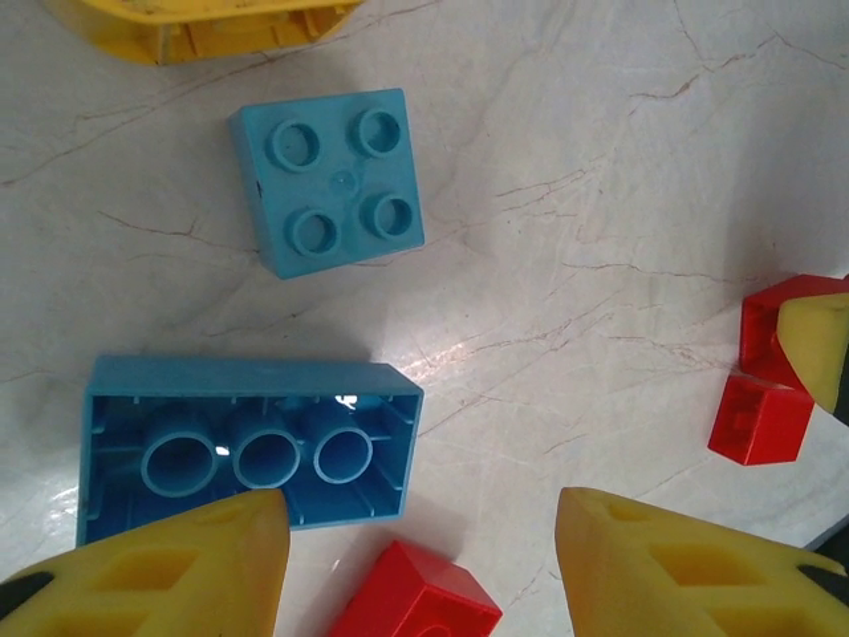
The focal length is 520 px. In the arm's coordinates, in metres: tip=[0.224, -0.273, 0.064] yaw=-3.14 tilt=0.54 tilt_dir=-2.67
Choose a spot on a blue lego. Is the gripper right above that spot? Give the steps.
Blue lego: pixel (183, 434)
Going straight down, the gripper lands at: (368, 461)
Error right in the image ≈ -0.036 m
Error up in the image ≈ 0.014 m
Image right, in the arm's axes = (cos(yaw), sin(yaw)) = (cos(-3.14), sin(-3.14)) = (-1.000, -0.002)
Image up, in the arm's axes = (-sin(yaw), cos(yaw)) = (0.002, -1.000)
Move = error right · image right + error up · image up = -0.036 · (-1.000, -0.002) + 0.014 · (0.002, -1.000) = (0.036, -0.014) m
Target = tip + move = (0.224, -0.273) + (0.036, -0.014) = (0.260, -0.287) m
Distance to move = √(0.036² + (-0.014)²) = 0.039 m
Lined up (within 0.02 m)? 0.039 ≥ 0.02, so no
